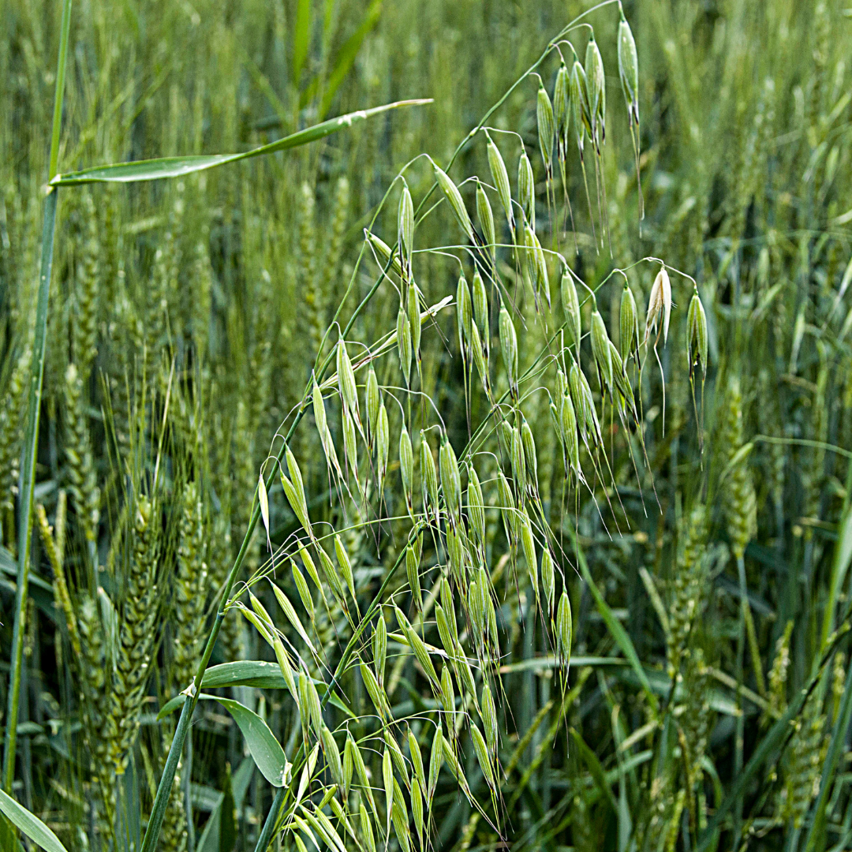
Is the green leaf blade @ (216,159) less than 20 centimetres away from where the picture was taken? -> No
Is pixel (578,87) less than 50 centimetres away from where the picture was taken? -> Yes
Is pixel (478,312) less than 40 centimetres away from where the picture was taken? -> Yes
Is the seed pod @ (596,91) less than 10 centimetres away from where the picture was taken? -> No
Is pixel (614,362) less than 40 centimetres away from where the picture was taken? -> Yes
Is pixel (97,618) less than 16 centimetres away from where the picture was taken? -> No
